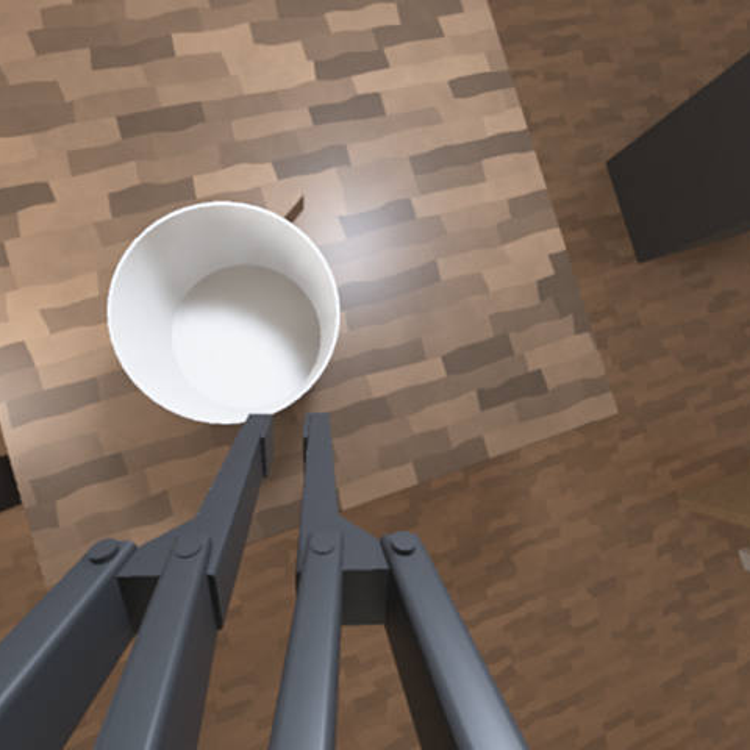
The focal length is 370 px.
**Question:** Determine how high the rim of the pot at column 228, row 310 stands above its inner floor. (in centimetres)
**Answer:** 15.3 cm.

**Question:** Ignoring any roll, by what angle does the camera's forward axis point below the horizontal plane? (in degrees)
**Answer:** 78°.

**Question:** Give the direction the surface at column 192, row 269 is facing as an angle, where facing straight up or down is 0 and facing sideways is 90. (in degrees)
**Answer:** 86°.

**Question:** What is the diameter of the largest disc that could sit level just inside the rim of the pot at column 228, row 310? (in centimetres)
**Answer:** 22.7 cm.

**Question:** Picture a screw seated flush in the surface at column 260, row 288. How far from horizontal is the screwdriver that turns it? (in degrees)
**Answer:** 90°.

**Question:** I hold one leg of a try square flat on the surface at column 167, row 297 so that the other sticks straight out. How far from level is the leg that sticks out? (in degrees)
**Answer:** 4°.

